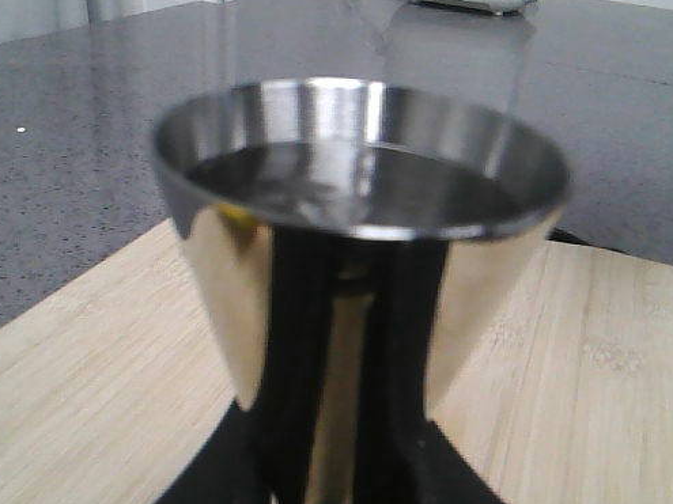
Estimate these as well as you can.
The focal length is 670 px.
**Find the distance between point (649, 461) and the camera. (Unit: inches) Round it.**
8 in

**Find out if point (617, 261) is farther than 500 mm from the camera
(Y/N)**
N

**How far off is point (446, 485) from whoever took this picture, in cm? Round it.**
8 cm

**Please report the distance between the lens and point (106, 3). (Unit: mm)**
706 mm

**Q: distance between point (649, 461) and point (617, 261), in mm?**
123 mm

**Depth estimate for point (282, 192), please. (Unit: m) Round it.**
0.10 m

